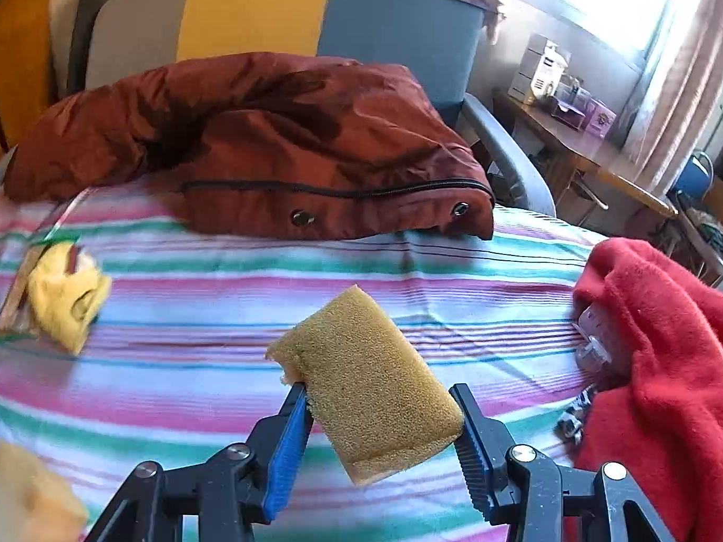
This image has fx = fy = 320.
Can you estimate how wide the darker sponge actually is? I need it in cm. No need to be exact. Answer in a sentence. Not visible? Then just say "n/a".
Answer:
It's about 4 centimetres across.
